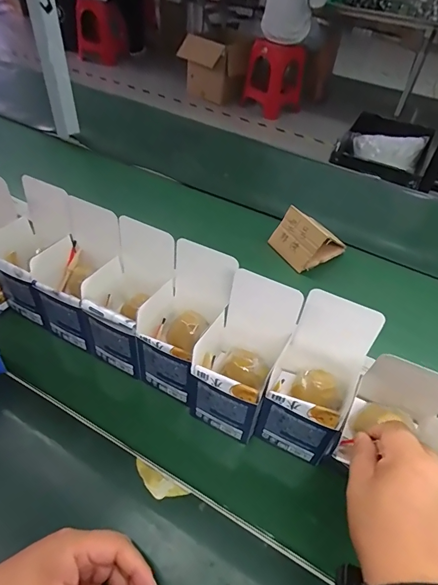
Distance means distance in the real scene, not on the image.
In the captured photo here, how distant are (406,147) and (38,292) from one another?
2.466 metres

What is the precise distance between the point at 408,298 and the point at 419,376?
1.513 feet

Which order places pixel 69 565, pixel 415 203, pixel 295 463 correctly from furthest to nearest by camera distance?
pixel 415 203
pixel 295 463
pixel 69 565

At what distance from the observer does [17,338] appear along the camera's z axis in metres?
0.566

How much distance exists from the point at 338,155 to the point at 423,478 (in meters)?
2.056

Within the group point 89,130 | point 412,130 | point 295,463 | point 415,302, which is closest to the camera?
point 295,463

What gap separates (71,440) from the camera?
1.477 ft

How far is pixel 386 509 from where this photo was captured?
0.268 meters

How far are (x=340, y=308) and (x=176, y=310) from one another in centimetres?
21.8

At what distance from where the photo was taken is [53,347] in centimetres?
54.8

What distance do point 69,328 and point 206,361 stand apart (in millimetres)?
202

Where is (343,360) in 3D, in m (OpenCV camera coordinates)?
(0.140, 0.077, 0.426)

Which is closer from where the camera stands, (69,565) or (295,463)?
(69,565)

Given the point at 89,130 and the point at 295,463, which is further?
the point at 89,130

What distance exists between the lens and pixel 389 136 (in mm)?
2429

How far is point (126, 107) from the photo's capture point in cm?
102.3

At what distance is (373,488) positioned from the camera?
11.16 inches

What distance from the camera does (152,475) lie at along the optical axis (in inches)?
16.57

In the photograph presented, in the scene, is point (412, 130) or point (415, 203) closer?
point (415, 203)

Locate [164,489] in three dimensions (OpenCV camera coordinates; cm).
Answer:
(-5.9, 21.4, 40.7)

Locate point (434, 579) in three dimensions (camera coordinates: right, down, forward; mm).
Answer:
(140, 186, 240)

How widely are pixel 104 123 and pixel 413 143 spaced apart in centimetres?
199.1

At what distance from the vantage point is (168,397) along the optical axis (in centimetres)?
49.8
